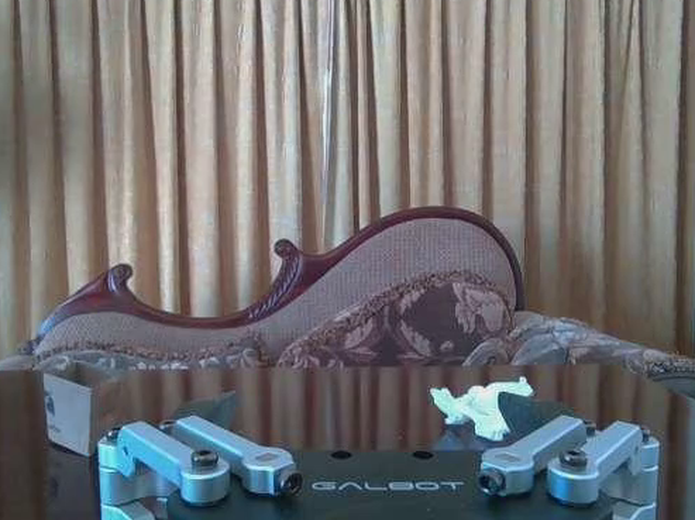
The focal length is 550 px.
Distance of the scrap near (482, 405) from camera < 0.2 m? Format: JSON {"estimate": false}
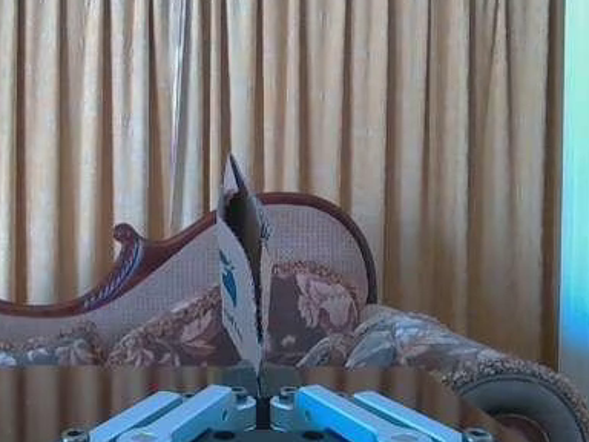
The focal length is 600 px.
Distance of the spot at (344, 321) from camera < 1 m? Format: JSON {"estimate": false}
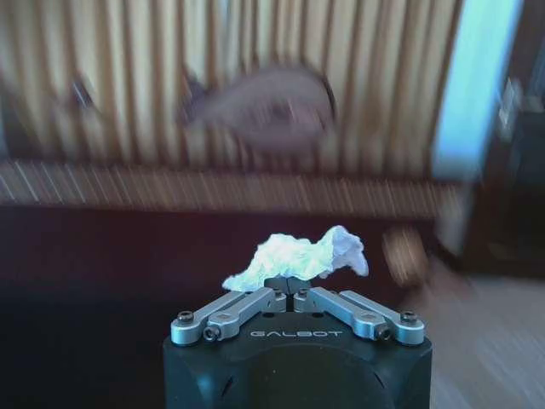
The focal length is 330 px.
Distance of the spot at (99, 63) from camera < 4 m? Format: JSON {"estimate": true}
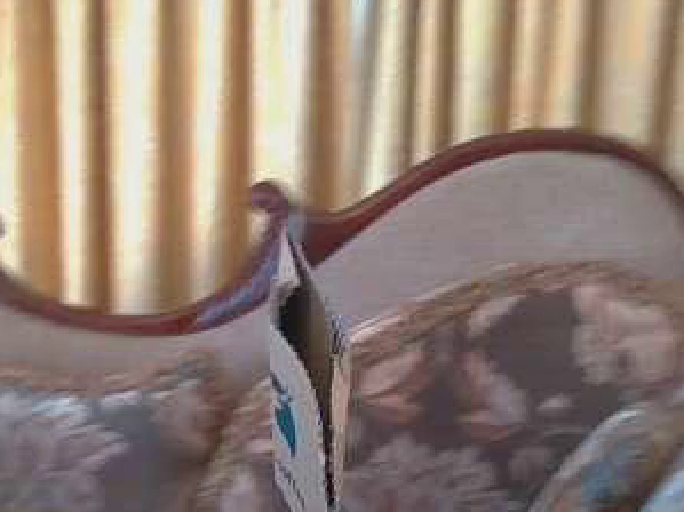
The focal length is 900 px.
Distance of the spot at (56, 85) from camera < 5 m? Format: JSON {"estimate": true}
